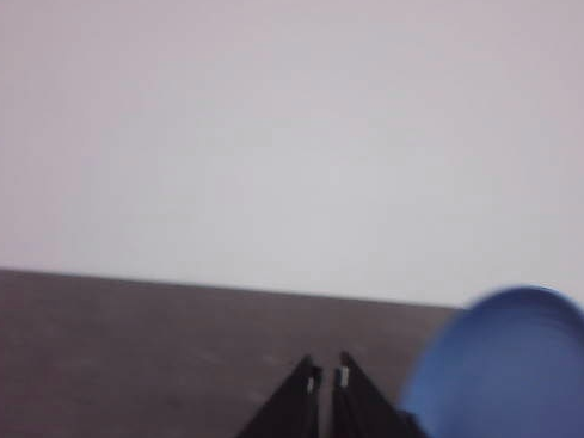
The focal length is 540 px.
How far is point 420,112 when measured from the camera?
74.5 cm

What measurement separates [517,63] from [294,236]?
39.0 cm

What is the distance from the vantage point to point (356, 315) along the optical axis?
29.43 inches

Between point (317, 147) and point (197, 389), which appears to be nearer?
point (197, 389)

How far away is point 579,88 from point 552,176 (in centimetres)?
12.6

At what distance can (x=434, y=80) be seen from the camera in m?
0.737

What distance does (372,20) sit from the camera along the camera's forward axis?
0.712 m

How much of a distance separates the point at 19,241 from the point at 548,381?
66.3 cm

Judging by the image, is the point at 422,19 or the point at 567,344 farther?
the point at 422,19

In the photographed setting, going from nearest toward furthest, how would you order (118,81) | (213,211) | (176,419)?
(176,419), (118,81), (213,211)

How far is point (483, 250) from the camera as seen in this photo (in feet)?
2.637

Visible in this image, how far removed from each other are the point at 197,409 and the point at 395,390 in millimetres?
211

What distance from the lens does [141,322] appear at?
65.4cm

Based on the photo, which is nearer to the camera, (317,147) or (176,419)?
(176,419)

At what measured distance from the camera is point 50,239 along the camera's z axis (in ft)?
2.448

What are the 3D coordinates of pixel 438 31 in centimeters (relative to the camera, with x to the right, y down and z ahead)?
(19.5, -24.8, 72.2)

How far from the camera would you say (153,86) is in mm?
709

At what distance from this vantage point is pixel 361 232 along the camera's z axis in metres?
0.780

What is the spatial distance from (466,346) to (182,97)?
18.77 inches

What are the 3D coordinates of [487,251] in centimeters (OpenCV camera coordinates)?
(29.6, 4.9, 80.4)

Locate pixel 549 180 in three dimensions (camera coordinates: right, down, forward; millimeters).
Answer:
(380, -56, 783)

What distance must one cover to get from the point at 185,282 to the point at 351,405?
699 mm

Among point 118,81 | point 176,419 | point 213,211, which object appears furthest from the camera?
point 213,211
